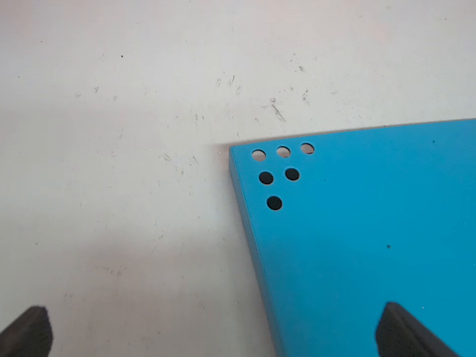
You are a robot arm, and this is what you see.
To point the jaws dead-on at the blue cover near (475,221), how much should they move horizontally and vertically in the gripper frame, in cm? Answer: Right 14.4 cm, down 2.6 cm.
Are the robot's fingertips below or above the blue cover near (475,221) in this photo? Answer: Below.
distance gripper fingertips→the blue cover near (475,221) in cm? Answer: About 16.4 cm.
